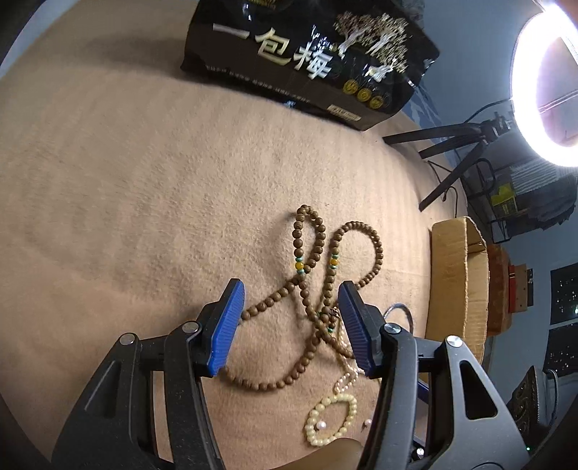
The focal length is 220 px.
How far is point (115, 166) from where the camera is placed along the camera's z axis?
0.371 feet

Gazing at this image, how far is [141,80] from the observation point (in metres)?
0.130

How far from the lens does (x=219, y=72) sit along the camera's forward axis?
0.518 ft

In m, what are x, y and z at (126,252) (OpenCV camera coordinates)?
(-0.100, 0.015, 0.109)

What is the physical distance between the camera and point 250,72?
0.161 m

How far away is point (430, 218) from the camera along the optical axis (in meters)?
0.315

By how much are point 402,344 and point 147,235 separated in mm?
144

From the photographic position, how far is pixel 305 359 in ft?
0.472

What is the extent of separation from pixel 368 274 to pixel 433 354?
137mm

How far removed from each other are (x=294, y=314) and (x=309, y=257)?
0.151 ft

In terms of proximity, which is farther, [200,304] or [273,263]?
[273,263]

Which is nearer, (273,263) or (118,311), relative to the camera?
(118,311)

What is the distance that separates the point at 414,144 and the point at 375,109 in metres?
0.209

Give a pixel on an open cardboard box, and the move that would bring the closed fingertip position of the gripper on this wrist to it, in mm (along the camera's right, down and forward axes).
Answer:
(455, 274), offset (216, 26, 96)

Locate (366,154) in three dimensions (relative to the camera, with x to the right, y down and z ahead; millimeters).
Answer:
(96, -90, 255)

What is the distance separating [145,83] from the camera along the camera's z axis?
0.431ft

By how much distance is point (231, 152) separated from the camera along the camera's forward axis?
0.531ft

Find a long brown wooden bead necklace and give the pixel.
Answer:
[328,280]

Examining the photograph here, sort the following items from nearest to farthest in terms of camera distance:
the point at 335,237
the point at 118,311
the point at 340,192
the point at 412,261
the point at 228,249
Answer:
the point at 118,311, the point at 228,249, the point at 335,237, the point at 340,192, the point at 412,261

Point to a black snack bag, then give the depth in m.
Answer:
(310, 58), 0.154 m

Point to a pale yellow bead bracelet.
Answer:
(332,419)
